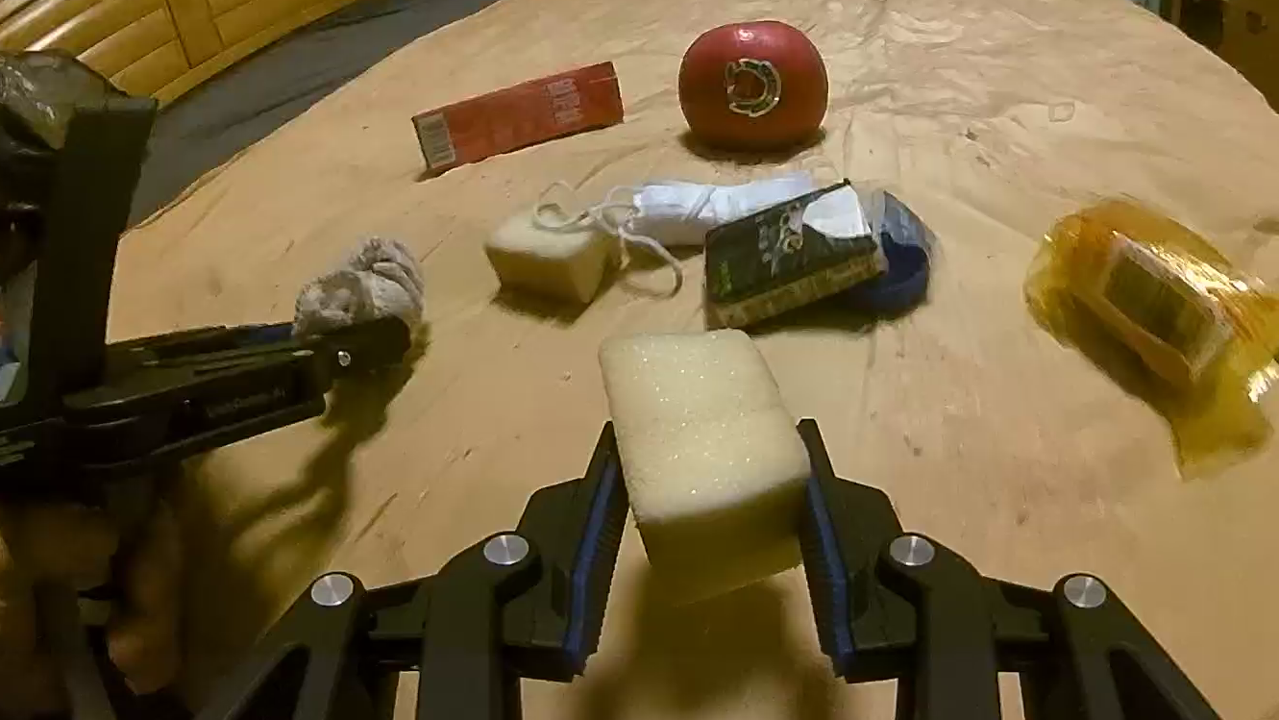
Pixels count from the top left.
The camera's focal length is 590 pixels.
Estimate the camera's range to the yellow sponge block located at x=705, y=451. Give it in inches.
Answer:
3.9 inches
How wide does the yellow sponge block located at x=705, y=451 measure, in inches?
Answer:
1.2 inches
